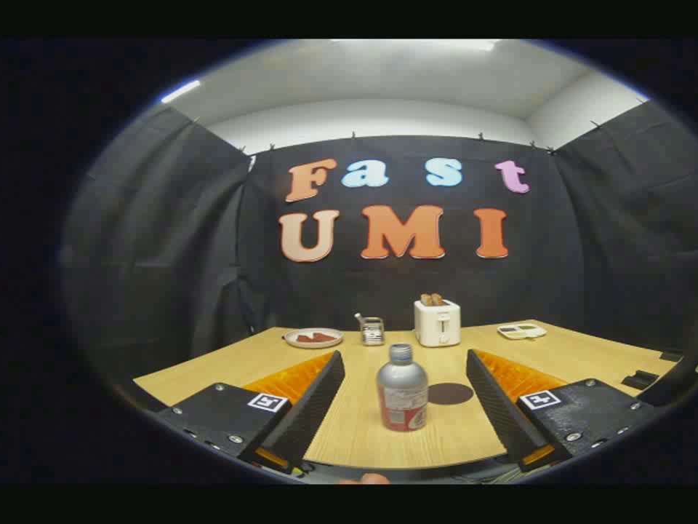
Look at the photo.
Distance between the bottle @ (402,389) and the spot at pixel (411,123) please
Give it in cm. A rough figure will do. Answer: It's about 166 centimeters.
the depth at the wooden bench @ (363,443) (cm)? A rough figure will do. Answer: Approximately 23 centimeters.
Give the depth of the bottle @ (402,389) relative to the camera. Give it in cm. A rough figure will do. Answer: It's about 24 centimeters away.
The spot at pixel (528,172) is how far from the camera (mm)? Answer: Roughly 779 millimeters from the viewpoint.
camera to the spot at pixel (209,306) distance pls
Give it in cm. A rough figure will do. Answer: About 86 centimeters from the camera.
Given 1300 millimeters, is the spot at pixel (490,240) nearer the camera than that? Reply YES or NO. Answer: YES
